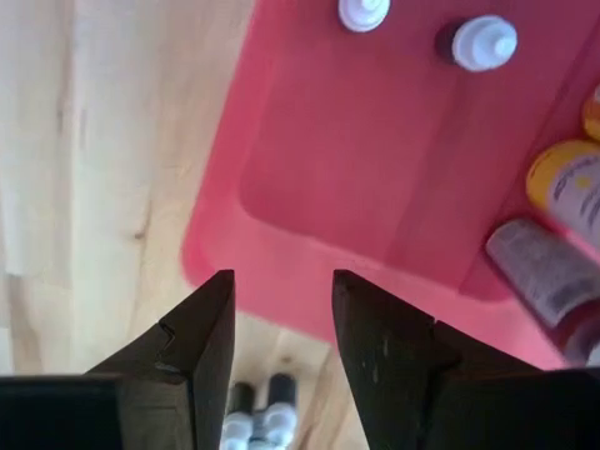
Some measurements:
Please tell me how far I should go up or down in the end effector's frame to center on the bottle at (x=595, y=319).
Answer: down by 2.2 cm
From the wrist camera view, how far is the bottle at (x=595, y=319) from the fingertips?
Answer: 11.0 cm
